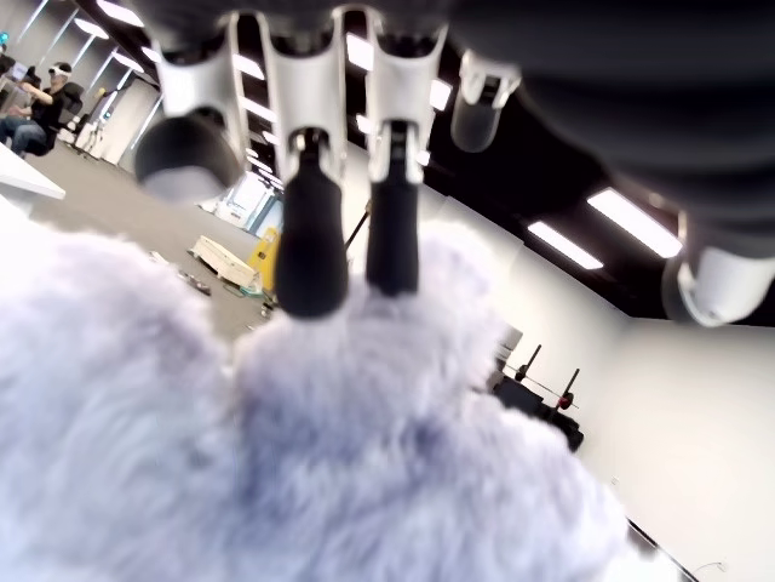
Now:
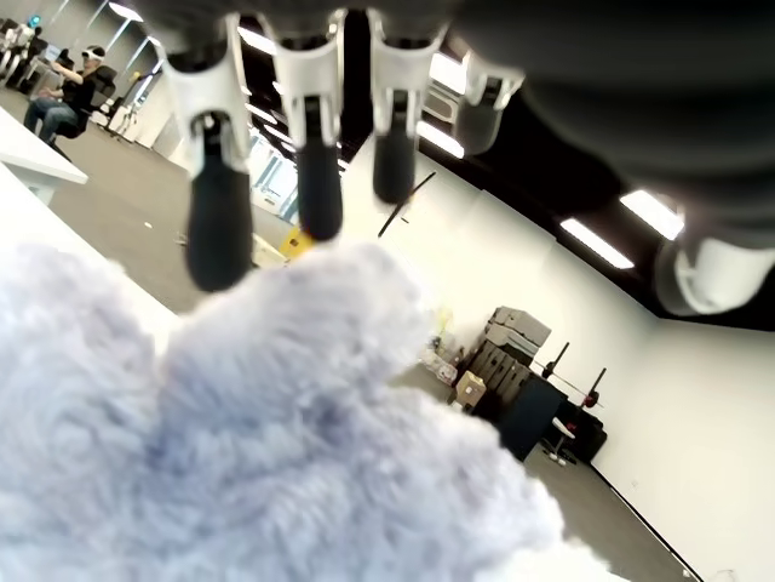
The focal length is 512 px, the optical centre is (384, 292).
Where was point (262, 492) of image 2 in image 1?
[371, 531]
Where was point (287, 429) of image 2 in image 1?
[388, 457]
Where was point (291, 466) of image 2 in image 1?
[397, 497]
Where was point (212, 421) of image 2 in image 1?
[309, 455]
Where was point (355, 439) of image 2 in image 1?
[458, 461]
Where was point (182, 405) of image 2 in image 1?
[267, 442]
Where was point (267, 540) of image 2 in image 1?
[386, 581]
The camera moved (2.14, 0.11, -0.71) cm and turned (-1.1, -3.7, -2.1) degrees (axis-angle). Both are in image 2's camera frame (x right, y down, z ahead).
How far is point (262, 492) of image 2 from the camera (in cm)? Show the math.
In image 1: (371, 531)
Lens distortion: too large to triangulate
Estimated depth: about 7.5 cm
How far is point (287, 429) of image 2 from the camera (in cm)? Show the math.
In image 1: (388, 457)
Lens distortion: small
Corrected for the turn = (388, 457) rotated by (1.1, 3.7, 2.1) degrees = (415, 447)
Shift in x = 415 - 287 = 128 px
Pixels from centre = 415 - 384 = 31 px
Depth = (focal length * move right - pixels from centre * move ahead) / shift = (512 * 2.14 - 31 * (-0.71)) / 128 = (1095.68 - (-22.01)) / 128 = 1117.69 / 128 = 8.7 cm
